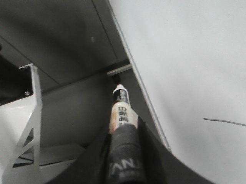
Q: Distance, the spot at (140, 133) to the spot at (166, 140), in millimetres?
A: About 329 mm apart.
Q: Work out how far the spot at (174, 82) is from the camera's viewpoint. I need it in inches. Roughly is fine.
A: Close to 14 in.
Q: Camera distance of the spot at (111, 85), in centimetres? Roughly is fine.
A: I'd estimate 124 cm.
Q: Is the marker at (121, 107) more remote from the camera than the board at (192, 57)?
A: no
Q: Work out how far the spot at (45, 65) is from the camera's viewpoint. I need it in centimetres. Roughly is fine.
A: The spot at (45, 65) sits about 103 cm away.
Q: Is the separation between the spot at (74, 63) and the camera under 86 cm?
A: no
